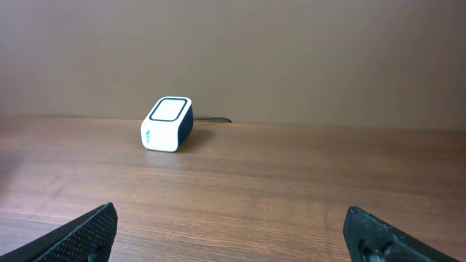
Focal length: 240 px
the white barcode scanner at 167,123 camera depth	501 mm
required jaw opening for the white barcode scanner at 167,123	111 mm
